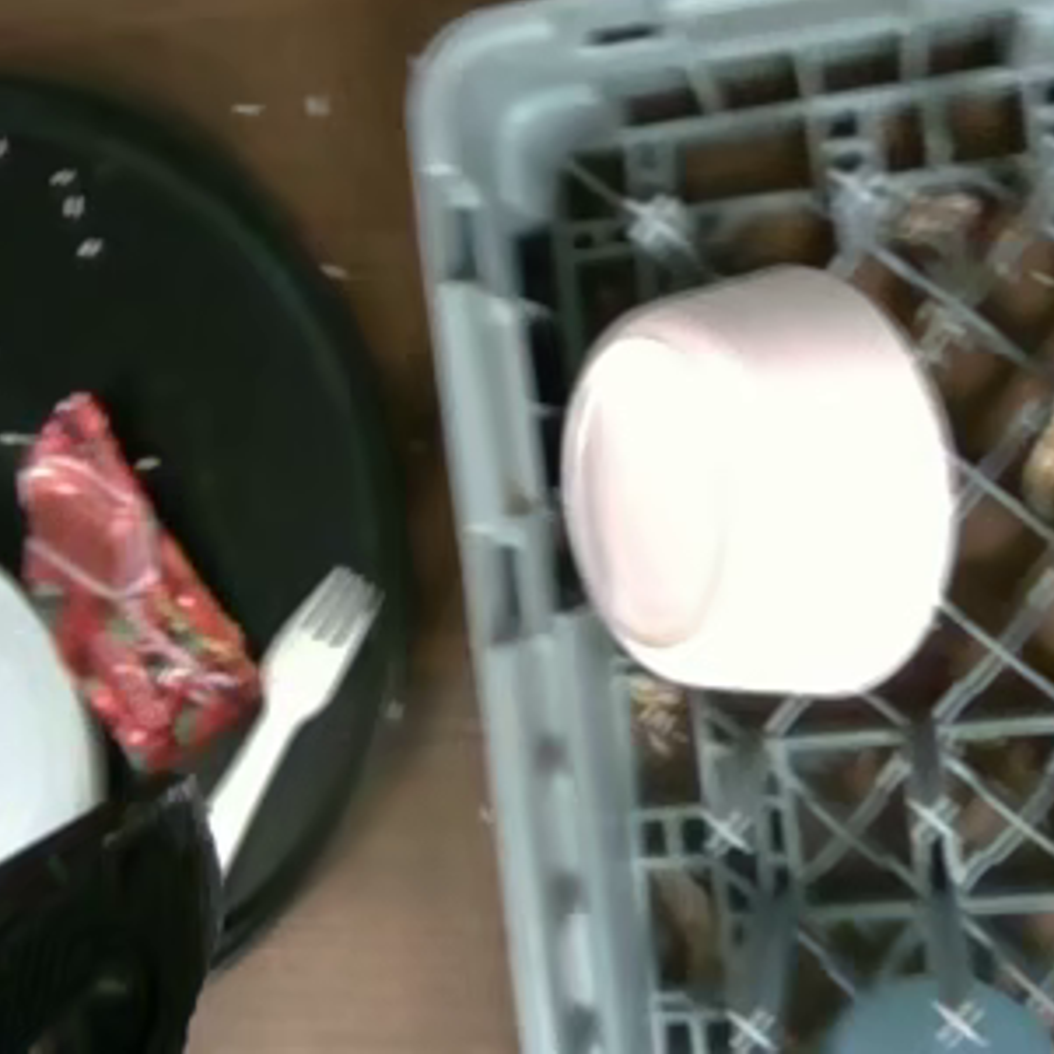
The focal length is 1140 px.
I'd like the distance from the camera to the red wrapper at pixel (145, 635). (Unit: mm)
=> It's about 407 mm away.
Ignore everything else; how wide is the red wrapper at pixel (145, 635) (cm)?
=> About 5.2 cm across.
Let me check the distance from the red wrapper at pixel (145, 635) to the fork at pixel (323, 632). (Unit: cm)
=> I'd say 6.7 cm.
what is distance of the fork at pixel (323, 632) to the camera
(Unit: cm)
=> It's roughly 40.1 cm from the lens.
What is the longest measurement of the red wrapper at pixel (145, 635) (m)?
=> Estimated 0.125 m.
